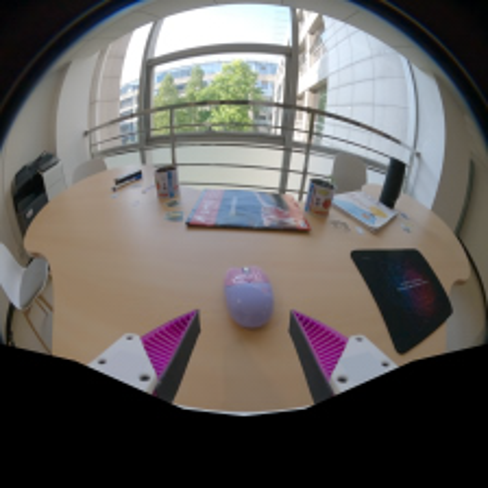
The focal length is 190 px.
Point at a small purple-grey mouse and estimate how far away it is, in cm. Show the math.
Pixel: (247, 290)
Opposite edges: (226, 301), (271, 293)
Span in pixels = √((271 - 226)² + (301 - 293)²) = 46 px
Physical span ≈ 5.8 cm
Distance = focal length · physical span / span in pixels = 190 · 5.8 / 46 = 24.0 cm
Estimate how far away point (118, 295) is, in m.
0.248
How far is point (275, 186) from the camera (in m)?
1.831
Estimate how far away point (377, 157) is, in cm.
152.3
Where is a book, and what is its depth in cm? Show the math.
Pixel: (245, 210)
Opposite edges: (195, 206), (302, 211)
Span in pixels = √((302 - 195)² + (211 - 206)²) = 107 px
Physical span ≈ 27.6 cm
Distance = focal length · physical span / span in pixels = 190 · 27.6 / 107 = 49.0 cm
